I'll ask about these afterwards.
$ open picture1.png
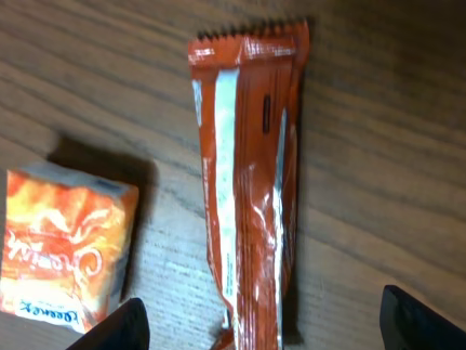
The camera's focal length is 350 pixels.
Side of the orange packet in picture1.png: left.
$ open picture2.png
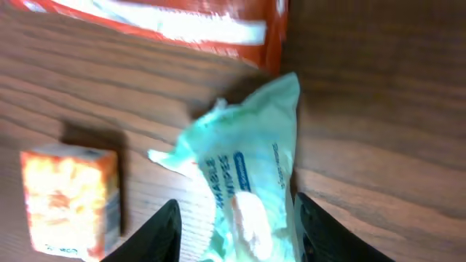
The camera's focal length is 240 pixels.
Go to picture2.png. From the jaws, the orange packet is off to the left as seen in the photo.
